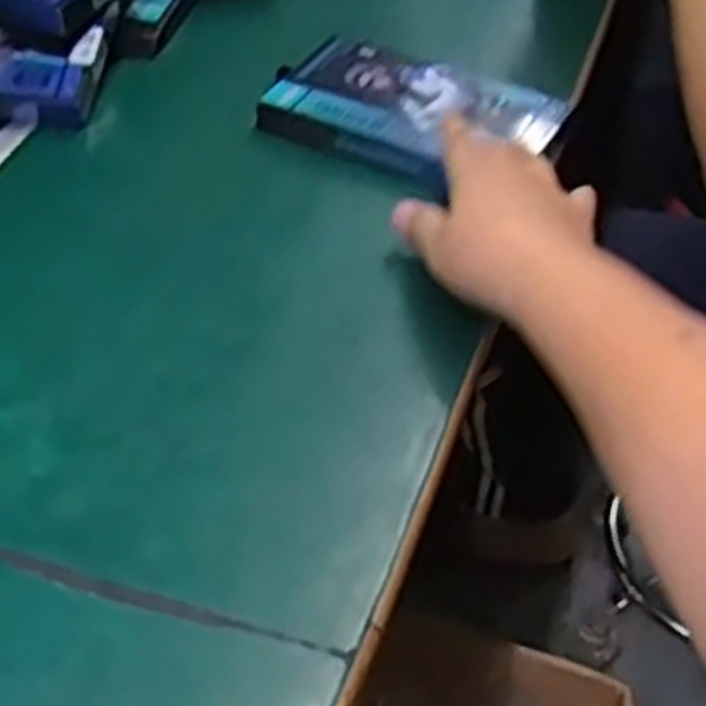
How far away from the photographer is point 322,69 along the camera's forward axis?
0.698 meters

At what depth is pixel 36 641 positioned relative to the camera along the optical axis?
1.337 ft

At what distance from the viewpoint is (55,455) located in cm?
47.9

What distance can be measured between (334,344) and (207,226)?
0.116 meters

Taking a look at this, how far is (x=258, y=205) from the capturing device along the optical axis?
2.028 feet

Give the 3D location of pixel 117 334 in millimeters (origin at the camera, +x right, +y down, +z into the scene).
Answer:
(-116, -9, 541)

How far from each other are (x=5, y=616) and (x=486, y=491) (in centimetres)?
88.8

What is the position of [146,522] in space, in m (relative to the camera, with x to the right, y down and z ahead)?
(-0.087, 0.071, 0.456)

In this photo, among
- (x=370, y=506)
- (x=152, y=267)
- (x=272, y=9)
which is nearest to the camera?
(x=370, y=506)

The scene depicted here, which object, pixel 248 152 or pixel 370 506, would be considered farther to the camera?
pixel 248 152

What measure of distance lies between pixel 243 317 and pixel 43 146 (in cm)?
19.5

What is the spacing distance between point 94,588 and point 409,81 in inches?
15.51

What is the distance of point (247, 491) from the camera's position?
1.549 feet

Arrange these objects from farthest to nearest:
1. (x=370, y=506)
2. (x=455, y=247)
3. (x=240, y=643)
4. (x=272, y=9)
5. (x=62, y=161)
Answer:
(x=272, y=9), (x=62, y=161), (x=455, y=247), (x=370, y=506), (x=240, y=643)

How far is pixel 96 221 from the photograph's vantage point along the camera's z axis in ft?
1.985

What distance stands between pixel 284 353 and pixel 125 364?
77mm

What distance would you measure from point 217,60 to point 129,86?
0.207ft

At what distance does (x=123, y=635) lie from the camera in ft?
1.352

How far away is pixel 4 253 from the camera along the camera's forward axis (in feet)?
1.906

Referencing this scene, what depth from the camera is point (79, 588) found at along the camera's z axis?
16.71 inches

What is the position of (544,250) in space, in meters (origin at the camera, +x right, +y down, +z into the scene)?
(0.080, -0.042, 0.481)

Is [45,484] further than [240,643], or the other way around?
[45,484]
